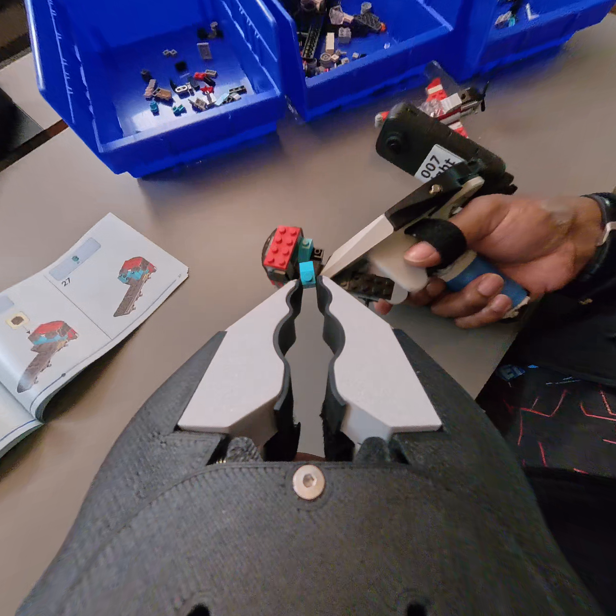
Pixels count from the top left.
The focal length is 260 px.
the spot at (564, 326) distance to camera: 22 cm
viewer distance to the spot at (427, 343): 25 cm
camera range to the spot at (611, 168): 31 cm
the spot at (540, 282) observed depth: 19 cm
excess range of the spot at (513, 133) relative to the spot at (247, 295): 6 cm
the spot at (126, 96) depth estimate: 36 cm
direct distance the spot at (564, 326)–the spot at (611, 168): 25 cm
